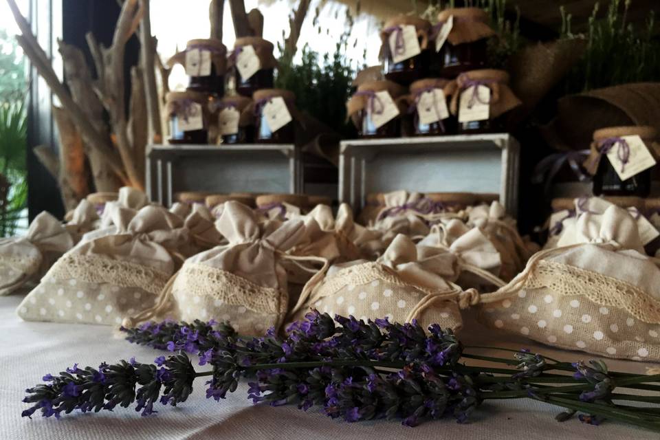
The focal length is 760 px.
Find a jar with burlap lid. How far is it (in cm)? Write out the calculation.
Position in the image: (474, 97)
Edge pixels: (482, 69), (483, 132)
Size in the image = sqrt((483 - 482)**2 + (132 - 69)**2) = 63 px
Real size ~ 5.8 cm
Distance = focal length * real size / size in the image = 760 * 5.8 / 63 = 70.0 cm
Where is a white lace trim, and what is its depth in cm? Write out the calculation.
Position in the image: (108, 272)
Edge pixels: (53, 265), (168, 279)
Size in the image = sqrt((168 - 53)**2 + (279 - 265)**2) = 116 px
Real size ~ 8.0 cm
Distance = focal length * real size / size in the image = 760 * 8.0 / 116 = 52.4 cm
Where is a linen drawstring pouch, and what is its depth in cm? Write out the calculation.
Position in the image: (390, 288)
Edge pixels: (301, 295), (476, 291)
Size in the image = sqrt((476 - 301)**2 + (295 - 291)**2) = 175 px
Real size ~ 10.9 cm
Distance = focal length * real size / size in the image = 760 * 10.9 / 175 = 47.3 cm
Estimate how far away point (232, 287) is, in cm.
48.8
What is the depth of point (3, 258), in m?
0.601
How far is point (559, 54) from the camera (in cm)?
71.7
